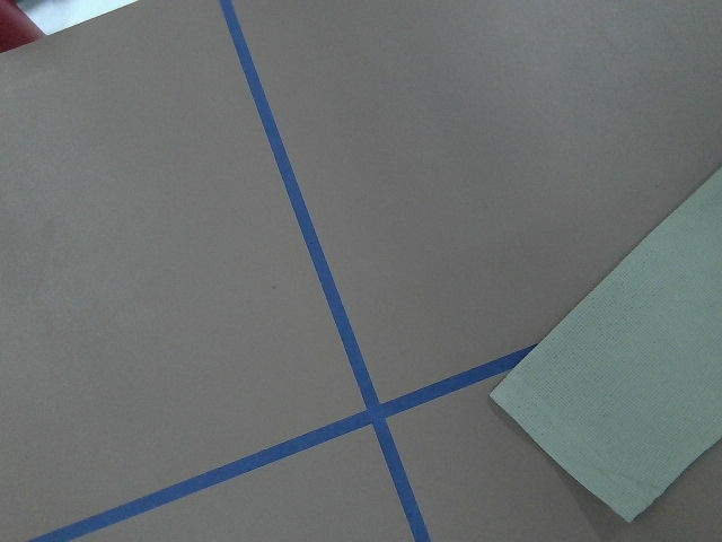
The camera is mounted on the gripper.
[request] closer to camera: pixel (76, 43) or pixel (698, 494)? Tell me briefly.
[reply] Pixel (698, 494).
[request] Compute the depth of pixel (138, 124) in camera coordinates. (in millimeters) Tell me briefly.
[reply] 432 mm, roughly.
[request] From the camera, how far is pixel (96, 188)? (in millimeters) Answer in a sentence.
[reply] Pixel (96, 188) sits about 423 mm away.
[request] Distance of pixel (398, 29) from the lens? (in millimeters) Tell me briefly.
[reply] Maybe 435 mm.
